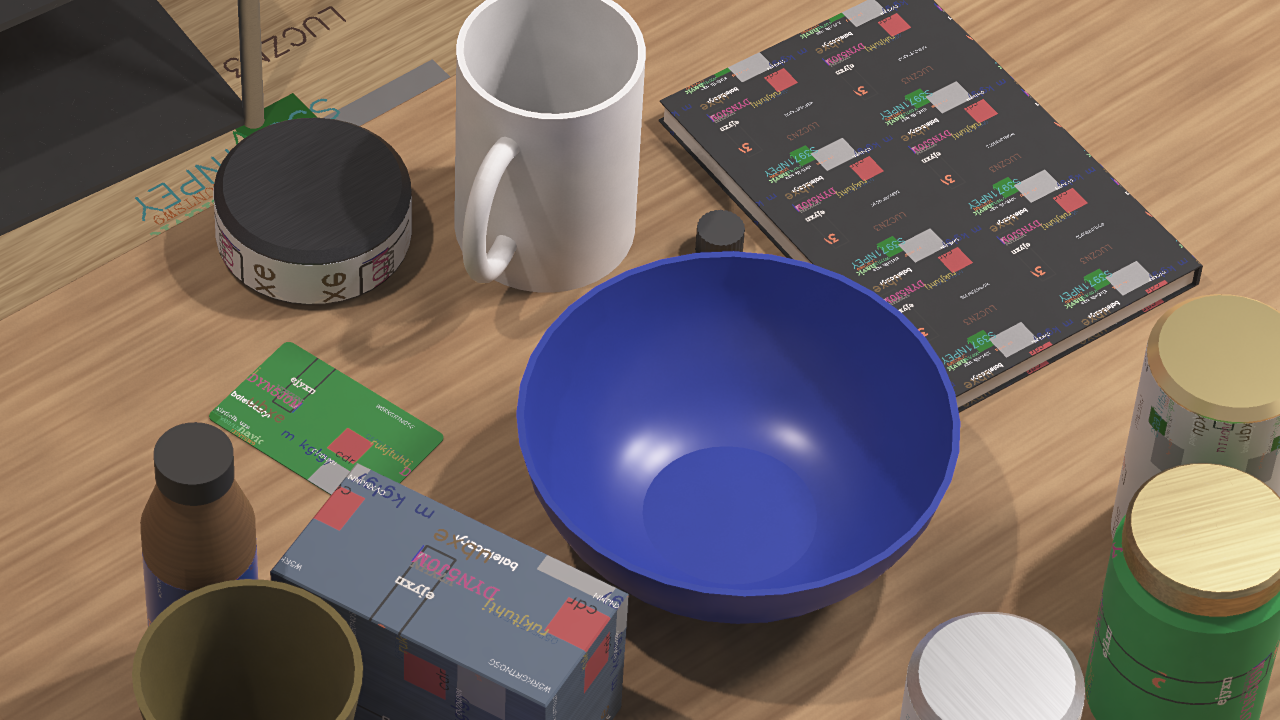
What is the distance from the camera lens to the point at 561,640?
1.633m

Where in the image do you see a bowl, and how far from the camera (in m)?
[737,434], 1.794 m

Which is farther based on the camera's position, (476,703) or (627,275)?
(627,275)

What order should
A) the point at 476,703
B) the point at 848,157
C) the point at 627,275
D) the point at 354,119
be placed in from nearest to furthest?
the point at 476,703 → the point at 627,275 → the point at 848,157 → the point at 354,119

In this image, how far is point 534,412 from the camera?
1.737 m

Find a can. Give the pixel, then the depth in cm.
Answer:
(313,211), 182.5 cm

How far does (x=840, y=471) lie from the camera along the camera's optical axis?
1780 mm

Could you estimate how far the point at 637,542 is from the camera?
175.5cm

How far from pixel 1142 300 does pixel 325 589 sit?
412 mm

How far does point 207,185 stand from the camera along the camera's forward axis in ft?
9.738

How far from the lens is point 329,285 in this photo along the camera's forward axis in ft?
5.983

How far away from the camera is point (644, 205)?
6.176 feet

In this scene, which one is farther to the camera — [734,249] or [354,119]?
[354,119]

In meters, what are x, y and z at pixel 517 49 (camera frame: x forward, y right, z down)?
(1.837, -0.053, -0.134)

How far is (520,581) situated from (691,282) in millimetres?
189

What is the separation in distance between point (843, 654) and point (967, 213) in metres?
0.238

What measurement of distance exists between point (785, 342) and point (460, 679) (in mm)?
244

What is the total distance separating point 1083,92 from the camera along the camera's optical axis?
193.8cm

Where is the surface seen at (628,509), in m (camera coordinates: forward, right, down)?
(1.766, -0.005, 0.062)
